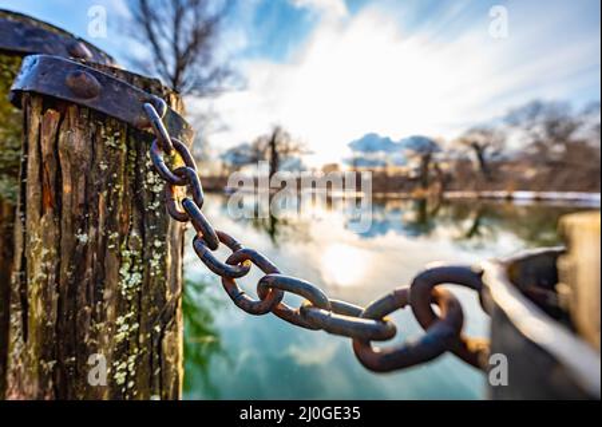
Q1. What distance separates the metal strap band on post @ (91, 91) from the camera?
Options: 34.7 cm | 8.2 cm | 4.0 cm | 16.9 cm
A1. 34.7 cm

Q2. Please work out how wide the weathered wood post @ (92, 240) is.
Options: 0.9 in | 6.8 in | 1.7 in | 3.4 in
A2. 6.8 in

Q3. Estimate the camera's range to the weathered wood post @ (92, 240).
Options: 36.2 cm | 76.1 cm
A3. 36.2 cm

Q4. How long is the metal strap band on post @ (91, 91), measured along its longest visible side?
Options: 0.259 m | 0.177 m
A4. 0.177 m

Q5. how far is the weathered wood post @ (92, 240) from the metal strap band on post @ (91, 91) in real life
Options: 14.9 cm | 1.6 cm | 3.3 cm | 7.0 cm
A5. 14.9 cm

